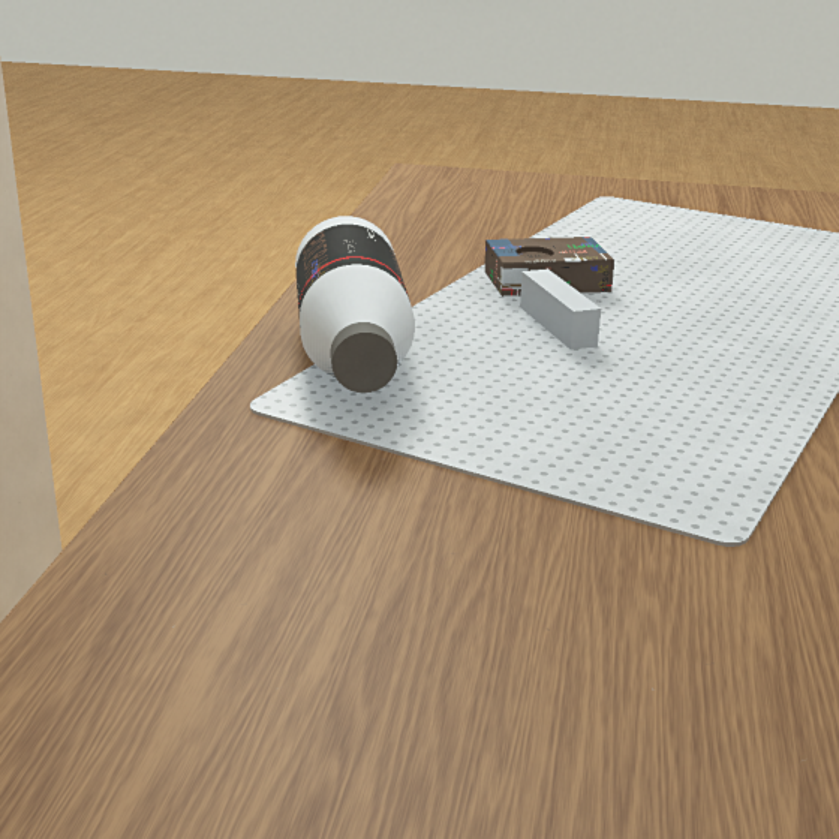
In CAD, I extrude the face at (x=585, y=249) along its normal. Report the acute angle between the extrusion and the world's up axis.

0 degrees

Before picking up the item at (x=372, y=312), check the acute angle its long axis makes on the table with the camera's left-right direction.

83 degrees

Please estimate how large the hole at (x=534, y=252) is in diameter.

2.3 centimetres

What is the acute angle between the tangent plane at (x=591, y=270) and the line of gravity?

0 degrees

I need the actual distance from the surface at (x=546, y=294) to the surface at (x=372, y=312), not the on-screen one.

13.9 centimetres

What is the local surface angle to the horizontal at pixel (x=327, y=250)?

27 degrees

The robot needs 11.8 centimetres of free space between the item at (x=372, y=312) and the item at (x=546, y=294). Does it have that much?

no

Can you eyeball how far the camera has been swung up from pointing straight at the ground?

64 degrees

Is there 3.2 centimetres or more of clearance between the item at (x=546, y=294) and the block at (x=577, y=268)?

no

